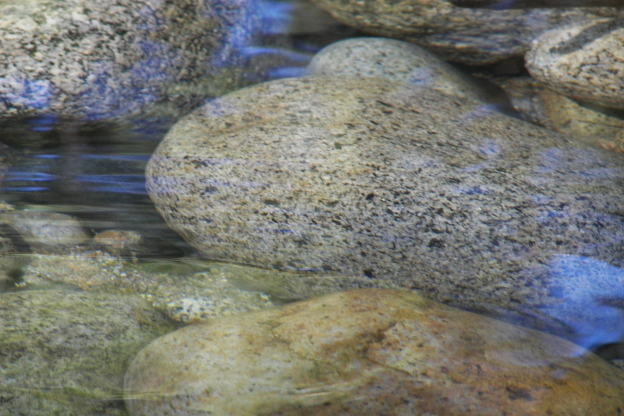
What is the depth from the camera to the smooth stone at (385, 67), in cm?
630.0
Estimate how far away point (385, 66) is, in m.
6.26
